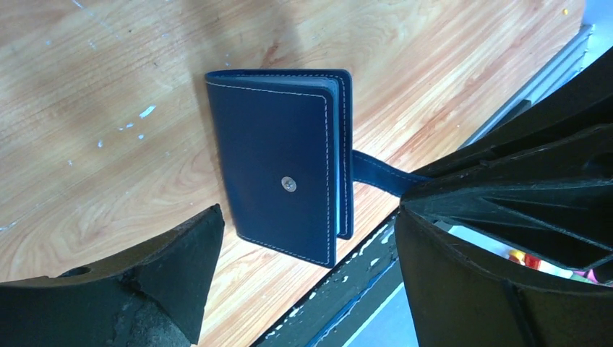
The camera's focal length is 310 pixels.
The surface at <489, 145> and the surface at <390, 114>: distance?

Just about 151 millimetres.

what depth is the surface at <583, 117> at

Around 102 millimetres.

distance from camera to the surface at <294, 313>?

Roughly 294 millimetres.

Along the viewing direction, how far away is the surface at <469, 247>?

I'd say 97 millimetres.

